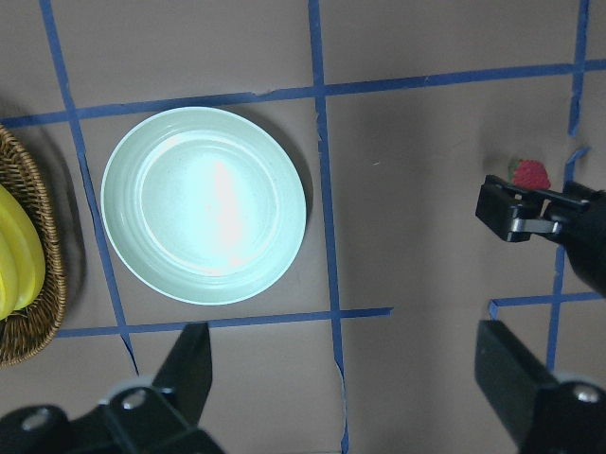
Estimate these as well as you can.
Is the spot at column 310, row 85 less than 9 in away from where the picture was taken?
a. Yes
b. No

b

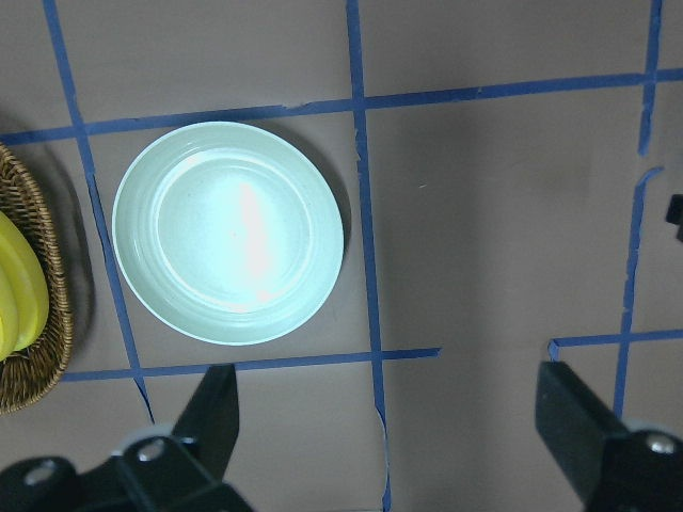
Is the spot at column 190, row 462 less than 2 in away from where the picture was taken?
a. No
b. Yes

a

